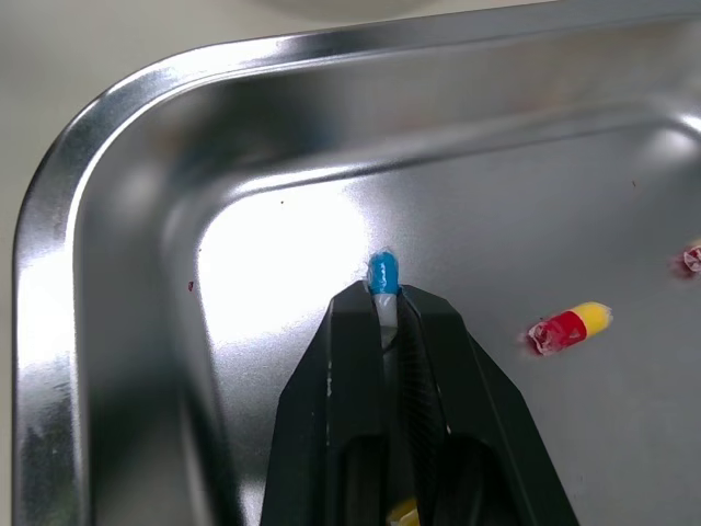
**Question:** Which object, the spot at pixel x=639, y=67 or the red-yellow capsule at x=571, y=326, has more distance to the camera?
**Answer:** The spot at pixel x=639, y=67.

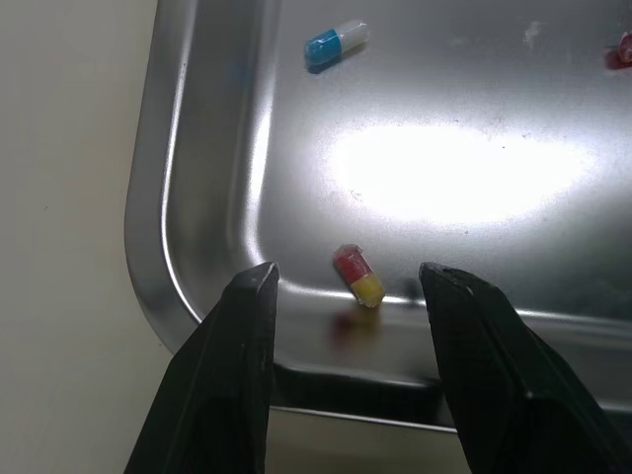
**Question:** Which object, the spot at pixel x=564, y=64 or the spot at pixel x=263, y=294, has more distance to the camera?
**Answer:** The spot at pixel x=564, y=64.

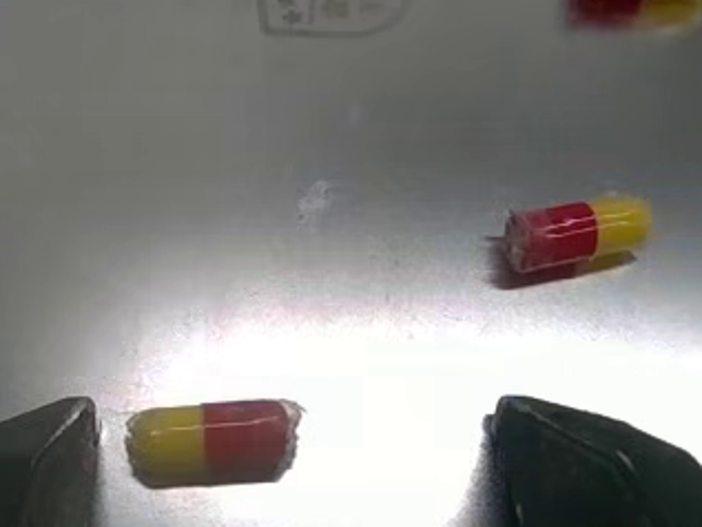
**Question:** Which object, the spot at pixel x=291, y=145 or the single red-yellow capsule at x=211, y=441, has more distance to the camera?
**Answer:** The spot at pixel x=291, y=145.

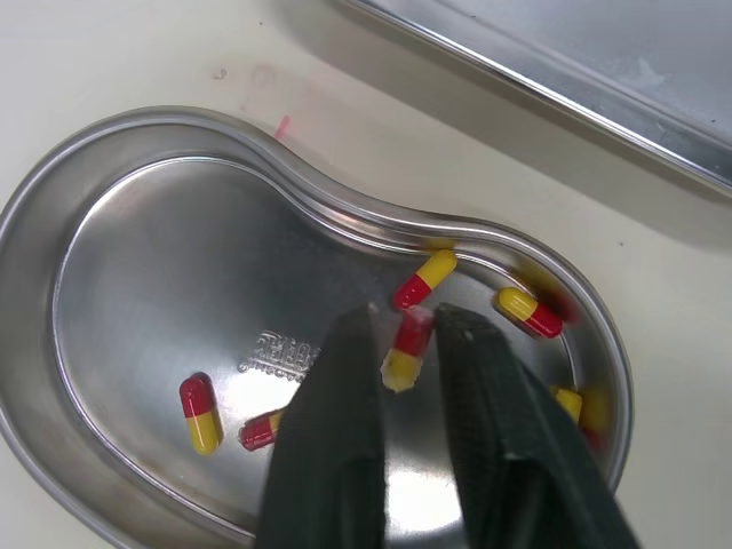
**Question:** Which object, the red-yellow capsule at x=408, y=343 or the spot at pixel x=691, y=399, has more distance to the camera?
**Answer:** The spot at pixel x=691, y=399.

